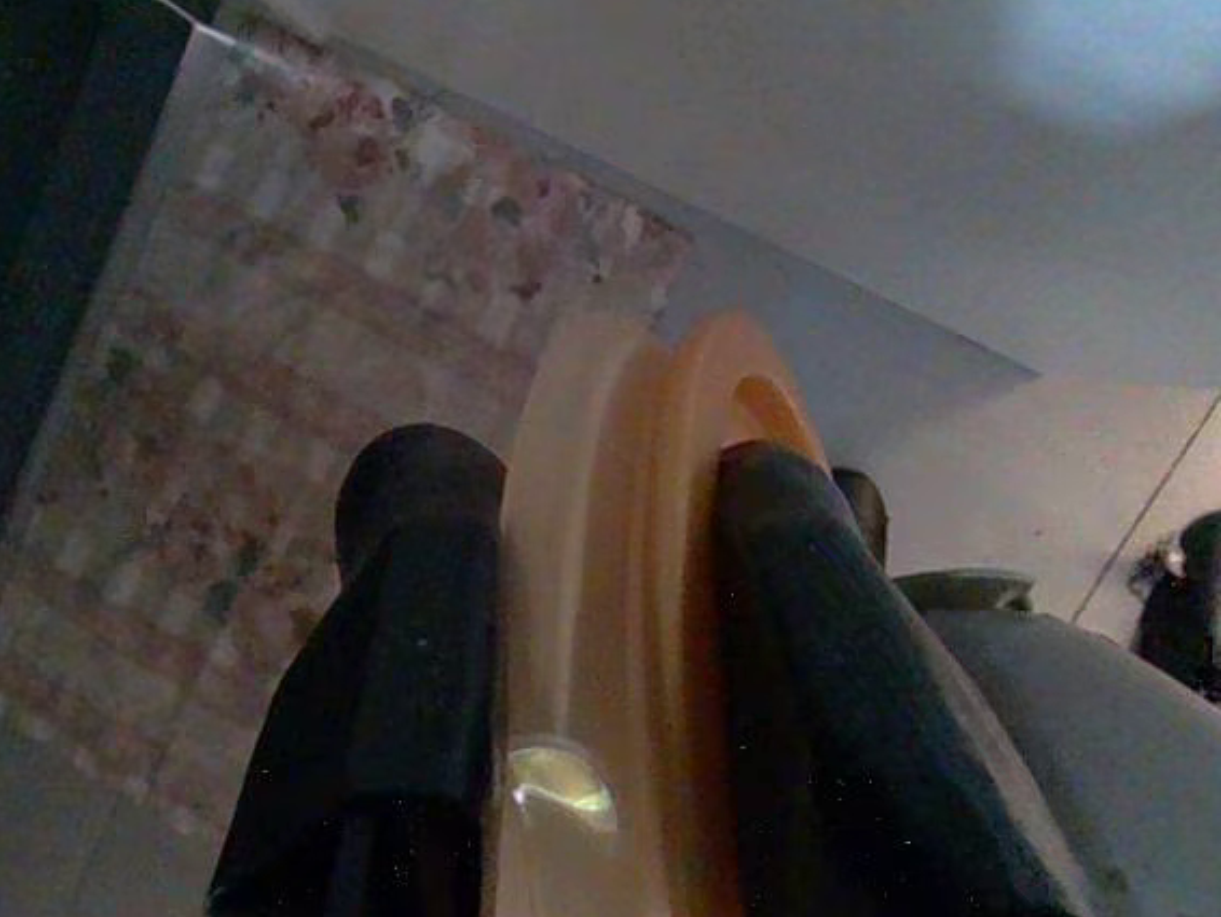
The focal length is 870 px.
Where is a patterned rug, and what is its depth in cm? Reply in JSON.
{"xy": [361, 266], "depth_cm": 68.3}
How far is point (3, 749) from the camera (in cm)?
78.2
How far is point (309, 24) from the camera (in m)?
0.660
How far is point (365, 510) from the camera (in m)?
0.098
